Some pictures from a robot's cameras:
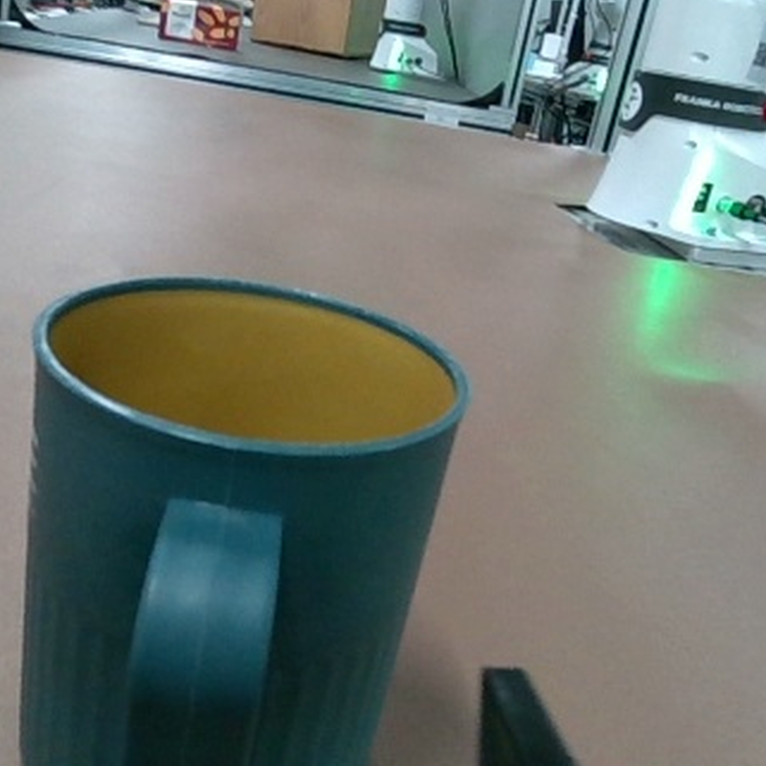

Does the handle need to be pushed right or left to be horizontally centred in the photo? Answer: right
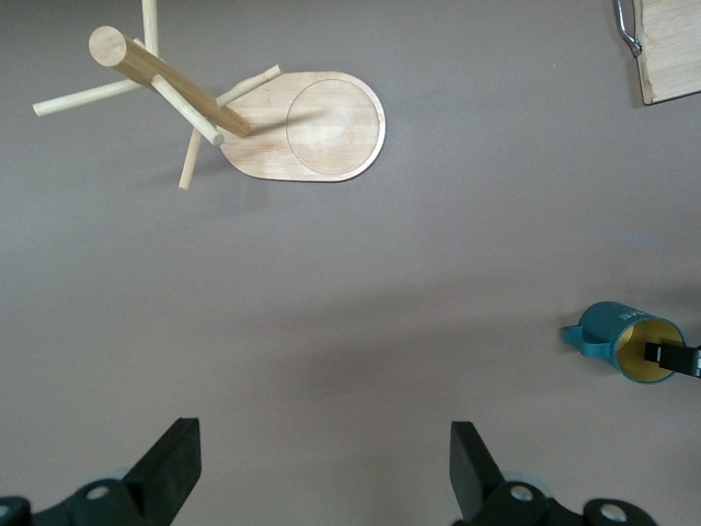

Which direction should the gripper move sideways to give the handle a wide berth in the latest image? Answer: left
